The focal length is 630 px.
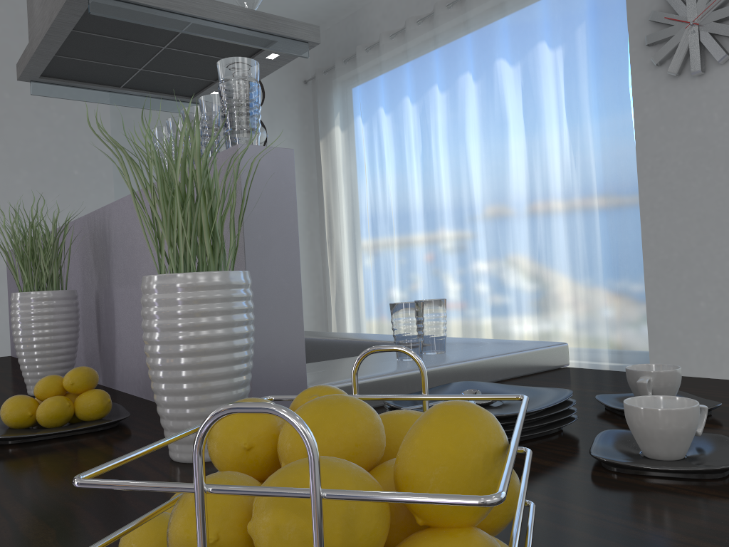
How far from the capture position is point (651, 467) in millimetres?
648

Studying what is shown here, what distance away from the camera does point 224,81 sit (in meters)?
1.04

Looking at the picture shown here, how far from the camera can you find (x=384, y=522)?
0.27 metres

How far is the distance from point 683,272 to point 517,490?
10.8 ft

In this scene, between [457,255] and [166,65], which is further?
[457,255]

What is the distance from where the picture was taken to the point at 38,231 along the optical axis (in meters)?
1.53

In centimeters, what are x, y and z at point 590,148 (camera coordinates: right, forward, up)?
(136, 381, 75)

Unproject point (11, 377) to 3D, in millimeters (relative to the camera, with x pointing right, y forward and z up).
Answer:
(-1066, 1907, -313)

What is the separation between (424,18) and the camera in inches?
190

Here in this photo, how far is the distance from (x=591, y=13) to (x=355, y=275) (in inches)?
111

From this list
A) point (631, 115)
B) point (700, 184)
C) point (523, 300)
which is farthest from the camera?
point (523, 300)

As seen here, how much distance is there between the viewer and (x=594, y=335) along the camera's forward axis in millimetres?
3805

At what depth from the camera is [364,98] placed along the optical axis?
5395 mm

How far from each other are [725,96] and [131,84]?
284 cm

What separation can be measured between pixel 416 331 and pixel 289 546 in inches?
40.9

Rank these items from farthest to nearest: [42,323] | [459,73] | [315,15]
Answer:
[315,15]
[459,73]
[42,323]

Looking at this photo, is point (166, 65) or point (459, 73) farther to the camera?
point (459, 73)

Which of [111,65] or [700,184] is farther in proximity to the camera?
[700,184]

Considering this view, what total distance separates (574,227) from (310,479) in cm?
386

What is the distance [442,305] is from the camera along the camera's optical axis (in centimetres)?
138

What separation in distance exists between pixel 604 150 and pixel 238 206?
3.17m

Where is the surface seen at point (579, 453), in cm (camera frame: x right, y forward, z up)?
(26, 76, -22)

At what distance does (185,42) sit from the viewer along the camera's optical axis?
243 cm
